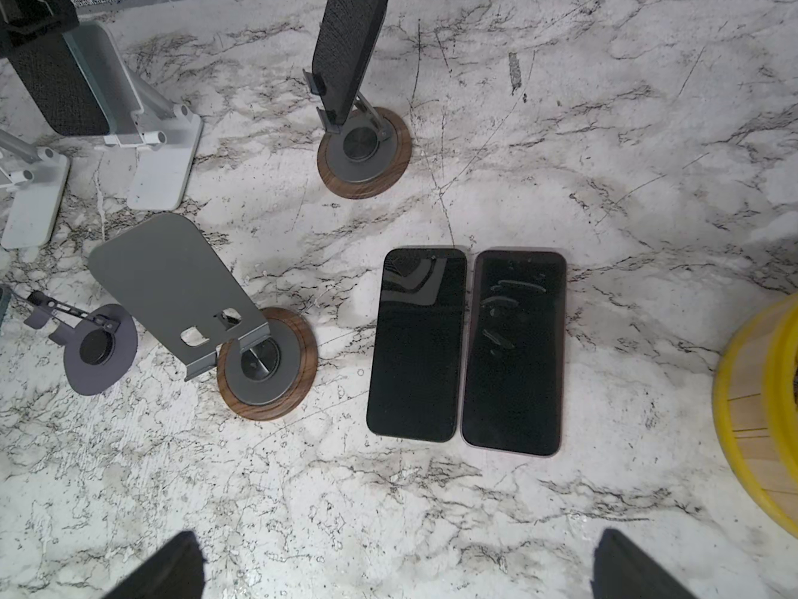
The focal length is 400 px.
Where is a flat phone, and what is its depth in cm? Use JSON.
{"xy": [417, 348], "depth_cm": 32.8}
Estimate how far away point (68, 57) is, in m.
0.30
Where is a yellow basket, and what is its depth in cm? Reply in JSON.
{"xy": [724, 394], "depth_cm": 26.5}
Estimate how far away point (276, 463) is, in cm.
33.4
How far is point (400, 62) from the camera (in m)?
0.42
